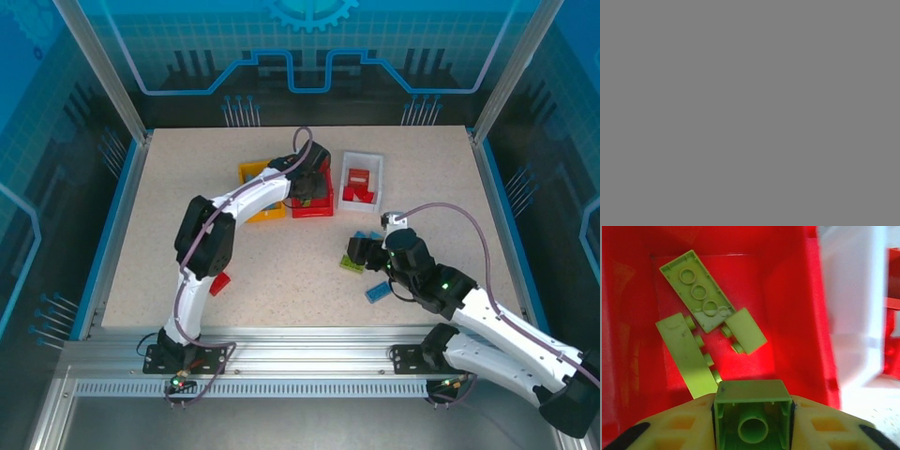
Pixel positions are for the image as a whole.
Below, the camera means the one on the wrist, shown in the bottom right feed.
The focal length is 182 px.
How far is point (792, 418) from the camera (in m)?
0.078
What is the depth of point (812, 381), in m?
0.114
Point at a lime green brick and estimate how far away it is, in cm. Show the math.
Location: (751, 401)
Edges: (714, 415), (790, 415)
Span in pixels = 790 − 714 = 76 px
Actual span ≈ 3.1 cm
Distance from the camera = focal length × actual span ÷ span in pixels = 182 × 3.1 ÷ 76 = 7.4 cm
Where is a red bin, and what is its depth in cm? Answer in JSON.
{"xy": [802, 319], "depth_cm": 11.7}
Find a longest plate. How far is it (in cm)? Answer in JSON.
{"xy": [700, 297], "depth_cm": 15.1}
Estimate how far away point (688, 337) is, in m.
0.129
